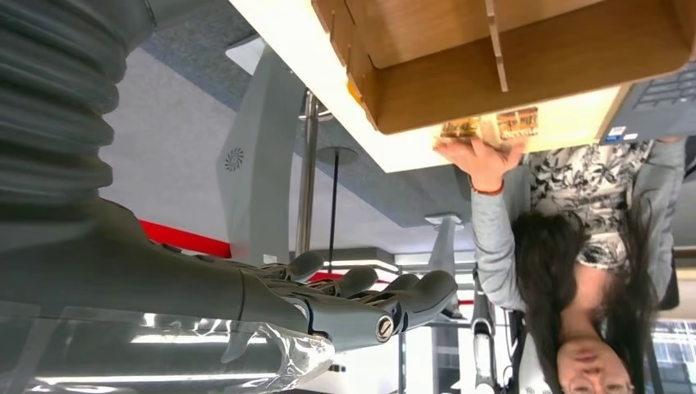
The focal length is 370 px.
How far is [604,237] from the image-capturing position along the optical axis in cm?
87.7

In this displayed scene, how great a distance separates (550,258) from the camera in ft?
2.861

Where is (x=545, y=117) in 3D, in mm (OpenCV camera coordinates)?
(291, -116, 541)

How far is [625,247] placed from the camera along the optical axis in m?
0.869

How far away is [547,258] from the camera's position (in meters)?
0.873

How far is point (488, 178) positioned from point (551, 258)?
0.398m

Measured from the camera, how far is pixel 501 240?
30.60 inches

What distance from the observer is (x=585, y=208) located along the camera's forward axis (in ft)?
2.930

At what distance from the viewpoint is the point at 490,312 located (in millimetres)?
2214

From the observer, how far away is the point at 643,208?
0.870 meters

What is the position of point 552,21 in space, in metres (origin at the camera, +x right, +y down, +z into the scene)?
(0.137, -0.117, 0.244)

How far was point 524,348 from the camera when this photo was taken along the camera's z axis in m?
2.017

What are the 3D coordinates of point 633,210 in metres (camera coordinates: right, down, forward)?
(0.691, 0.034, 0.883)
